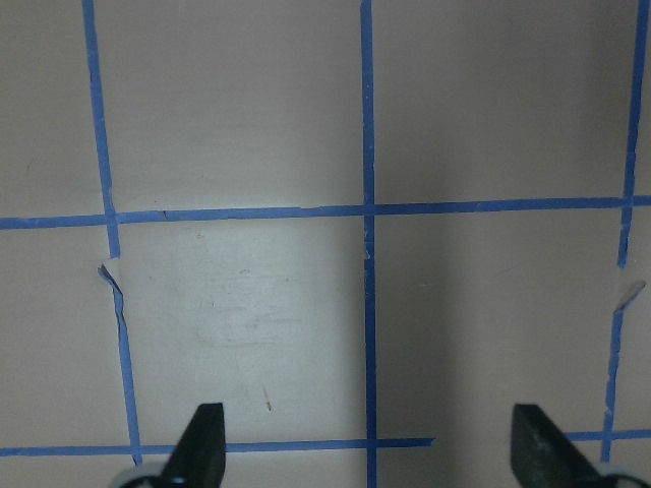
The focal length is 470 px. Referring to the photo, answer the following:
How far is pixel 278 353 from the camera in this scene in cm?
46.8

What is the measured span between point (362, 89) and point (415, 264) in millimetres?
170

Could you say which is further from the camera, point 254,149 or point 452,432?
point 452,432

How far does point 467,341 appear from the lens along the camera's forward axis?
465mm

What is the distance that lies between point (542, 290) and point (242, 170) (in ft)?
1.014

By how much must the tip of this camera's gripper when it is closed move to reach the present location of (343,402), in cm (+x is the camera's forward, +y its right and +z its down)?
(31.7, 0.2, 10.3)

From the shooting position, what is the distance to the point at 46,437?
1.591 ft

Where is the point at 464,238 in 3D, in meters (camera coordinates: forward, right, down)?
(0.447, 0.127, -0.005)

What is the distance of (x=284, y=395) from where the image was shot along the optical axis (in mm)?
477

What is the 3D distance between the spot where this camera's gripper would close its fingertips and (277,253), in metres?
0.300

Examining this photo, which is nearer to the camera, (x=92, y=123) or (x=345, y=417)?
(x=92, y=123)

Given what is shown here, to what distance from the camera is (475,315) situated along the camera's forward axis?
0.461m

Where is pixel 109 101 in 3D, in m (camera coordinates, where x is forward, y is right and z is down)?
(0.424, -0.199, -0.128)

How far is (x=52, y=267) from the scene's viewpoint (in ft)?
1.482

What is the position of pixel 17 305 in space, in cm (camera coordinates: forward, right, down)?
(45.9, -30.6, 6.1)

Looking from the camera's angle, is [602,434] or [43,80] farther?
[602,434]

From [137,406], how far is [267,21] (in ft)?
1.288

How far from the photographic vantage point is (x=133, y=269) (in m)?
0.453

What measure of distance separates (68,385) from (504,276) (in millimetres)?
447

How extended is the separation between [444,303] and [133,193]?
0.313 metres

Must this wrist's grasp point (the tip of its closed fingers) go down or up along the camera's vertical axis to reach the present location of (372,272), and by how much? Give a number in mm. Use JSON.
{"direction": "up", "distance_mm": 30}

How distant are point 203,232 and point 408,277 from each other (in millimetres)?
200

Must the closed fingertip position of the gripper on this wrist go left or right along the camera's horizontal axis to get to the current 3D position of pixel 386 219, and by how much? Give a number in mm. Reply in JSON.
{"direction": "right", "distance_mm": 41}

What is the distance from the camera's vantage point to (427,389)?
47.5cm

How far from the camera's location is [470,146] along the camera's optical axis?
1.414 ft
